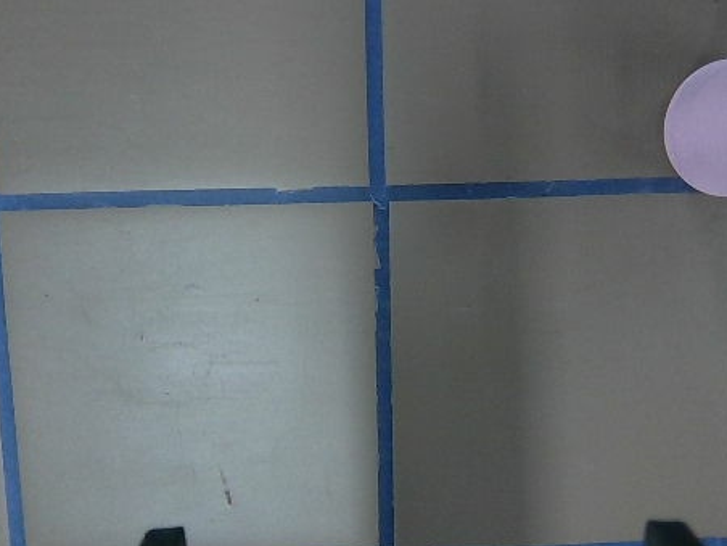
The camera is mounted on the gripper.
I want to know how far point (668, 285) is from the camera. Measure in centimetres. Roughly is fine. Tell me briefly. It's roughly 47 centimeters from the lens.
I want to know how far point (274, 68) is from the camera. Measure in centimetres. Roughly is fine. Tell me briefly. It's roughly 45 centimeters from the lens.
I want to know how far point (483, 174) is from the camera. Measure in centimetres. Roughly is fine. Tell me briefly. It's roughly 46 centimeters from the lens.
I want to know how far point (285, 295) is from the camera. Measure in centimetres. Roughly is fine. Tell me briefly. It's roughly 47 centimeters from the lens.
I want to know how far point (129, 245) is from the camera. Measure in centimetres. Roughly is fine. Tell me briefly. It's roughly 46 centimeters from the lens.
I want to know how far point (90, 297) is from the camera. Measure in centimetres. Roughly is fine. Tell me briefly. It's roughly 46 centimeters from the lens.
